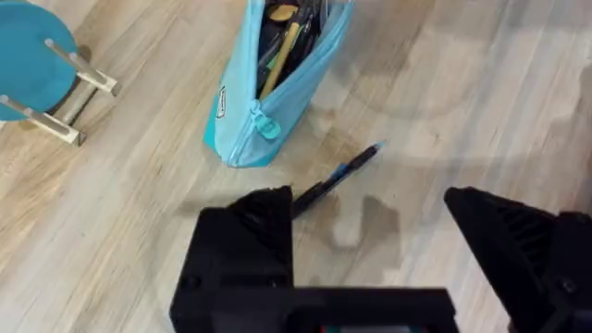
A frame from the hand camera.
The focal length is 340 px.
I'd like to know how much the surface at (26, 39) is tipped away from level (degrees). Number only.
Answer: 81
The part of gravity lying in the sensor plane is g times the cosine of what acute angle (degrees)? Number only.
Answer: 78
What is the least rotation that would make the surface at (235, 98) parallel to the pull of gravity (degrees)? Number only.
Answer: 26
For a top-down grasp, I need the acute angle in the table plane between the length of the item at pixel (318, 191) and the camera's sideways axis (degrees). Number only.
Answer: 38
